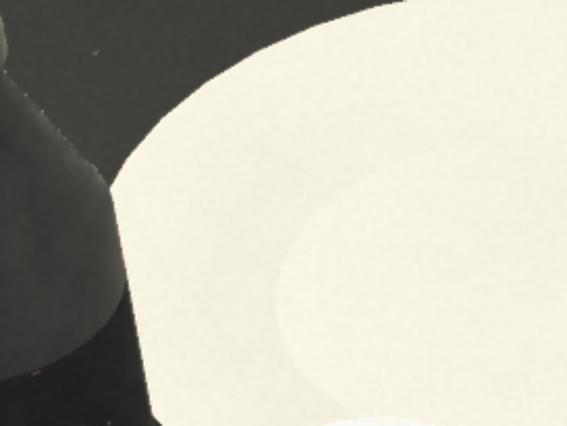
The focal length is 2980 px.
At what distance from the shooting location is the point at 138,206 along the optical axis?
84.9cm

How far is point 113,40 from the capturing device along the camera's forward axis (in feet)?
3.124

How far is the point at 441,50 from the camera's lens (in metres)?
0.901

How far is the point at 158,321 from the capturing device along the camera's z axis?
81.4 cm

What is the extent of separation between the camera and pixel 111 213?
0.662m

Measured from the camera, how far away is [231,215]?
859 mm
